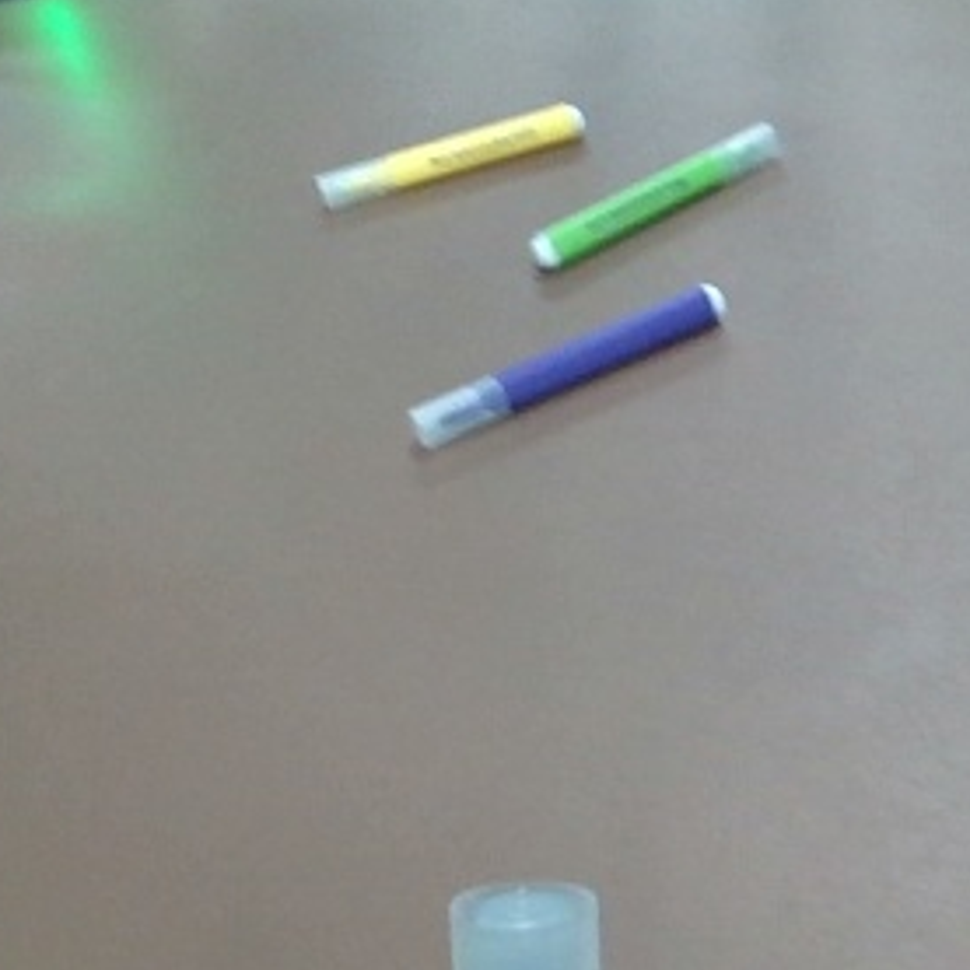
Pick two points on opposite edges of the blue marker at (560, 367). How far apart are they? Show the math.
Physical size ≈ 13.1 cm
Edges: (418, 430), (723, 297)
Size in the image = √((723 - 418)² + (430 - 297)²) = 333 px
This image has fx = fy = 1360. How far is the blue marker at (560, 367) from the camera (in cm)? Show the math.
Distance = focal length × physical size / size in the image = 1360 × 13.1 / 333 = 53.5 cm
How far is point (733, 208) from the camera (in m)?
0.60
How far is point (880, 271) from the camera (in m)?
0.55
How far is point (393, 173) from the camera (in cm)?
65.1
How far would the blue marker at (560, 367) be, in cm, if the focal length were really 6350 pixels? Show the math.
Distance = focal length × physical size / size in the image = 6350 × 13.1 / 333 = 249.8 cm
